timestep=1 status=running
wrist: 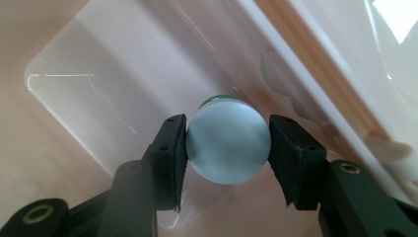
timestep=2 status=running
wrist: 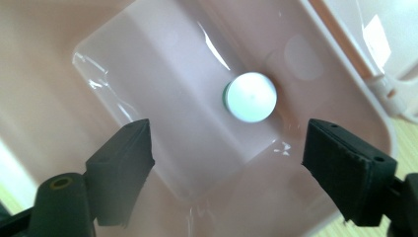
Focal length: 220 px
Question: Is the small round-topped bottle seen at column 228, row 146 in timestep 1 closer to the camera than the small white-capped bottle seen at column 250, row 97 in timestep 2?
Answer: Yes

